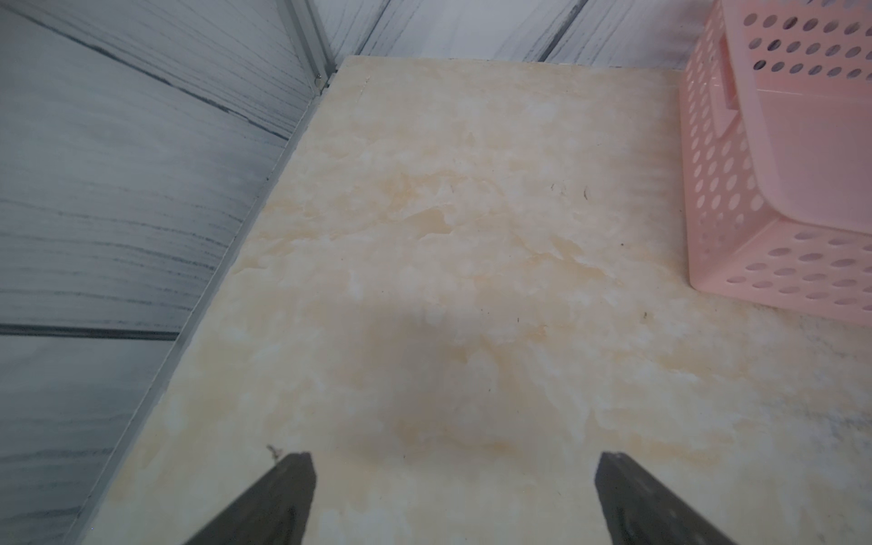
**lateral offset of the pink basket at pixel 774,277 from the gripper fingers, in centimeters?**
19.4 cm to the right

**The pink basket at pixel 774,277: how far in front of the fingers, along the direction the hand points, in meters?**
0.098 m

